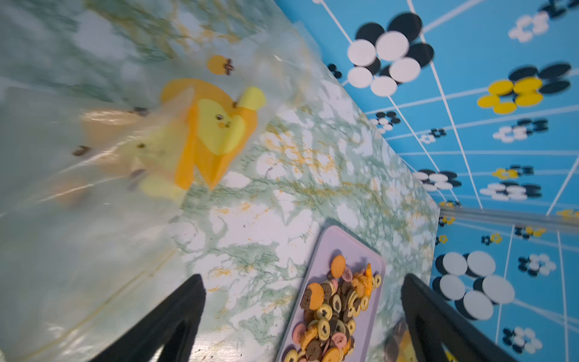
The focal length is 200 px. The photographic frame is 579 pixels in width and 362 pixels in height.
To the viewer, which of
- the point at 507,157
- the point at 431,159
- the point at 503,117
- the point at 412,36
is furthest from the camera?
the point at 431,159

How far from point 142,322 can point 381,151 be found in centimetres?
60.8

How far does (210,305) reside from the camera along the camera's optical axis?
0.961 feet

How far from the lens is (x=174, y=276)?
271mm

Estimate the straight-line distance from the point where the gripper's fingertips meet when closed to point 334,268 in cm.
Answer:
37.3

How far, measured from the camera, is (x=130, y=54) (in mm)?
251

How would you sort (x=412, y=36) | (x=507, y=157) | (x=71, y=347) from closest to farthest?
(x=71, y=347), (x=412, y=36), (x=507, y=157)

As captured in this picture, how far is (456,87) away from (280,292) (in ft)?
1.672

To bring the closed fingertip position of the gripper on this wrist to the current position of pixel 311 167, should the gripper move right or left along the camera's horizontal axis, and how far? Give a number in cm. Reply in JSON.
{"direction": "right", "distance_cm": 2.7}

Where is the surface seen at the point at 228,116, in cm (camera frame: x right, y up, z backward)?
(-9.0, 6.5, -25.8)

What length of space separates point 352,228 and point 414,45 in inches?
14.90

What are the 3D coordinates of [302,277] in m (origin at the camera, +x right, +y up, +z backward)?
(0.006, -0.197, -0.397)

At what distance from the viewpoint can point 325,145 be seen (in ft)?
1.472

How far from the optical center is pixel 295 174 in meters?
0.396

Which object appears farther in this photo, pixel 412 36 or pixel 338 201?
pixel 338 201

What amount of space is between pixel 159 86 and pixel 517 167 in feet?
2.697

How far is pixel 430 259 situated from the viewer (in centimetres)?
79.4

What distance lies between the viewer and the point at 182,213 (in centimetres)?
28.0

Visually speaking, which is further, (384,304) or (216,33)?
(384,304)

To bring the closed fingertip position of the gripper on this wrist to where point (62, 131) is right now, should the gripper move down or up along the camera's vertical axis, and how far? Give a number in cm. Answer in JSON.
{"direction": "up", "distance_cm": 8.9}

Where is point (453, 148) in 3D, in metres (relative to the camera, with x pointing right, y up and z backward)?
(0.430, 0.055, -0.568)

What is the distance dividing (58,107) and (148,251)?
0.176 meters

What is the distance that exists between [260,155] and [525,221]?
3.135ft

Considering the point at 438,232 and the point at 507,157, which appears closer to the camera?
the point at 507,157

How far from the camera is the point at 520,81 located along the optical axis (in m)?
0.362

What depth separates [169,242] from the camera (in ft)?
0.882

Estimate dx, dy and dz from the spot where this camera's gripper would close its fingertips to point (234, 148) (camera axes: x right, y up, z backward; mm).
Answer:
(-77, 74, -145)
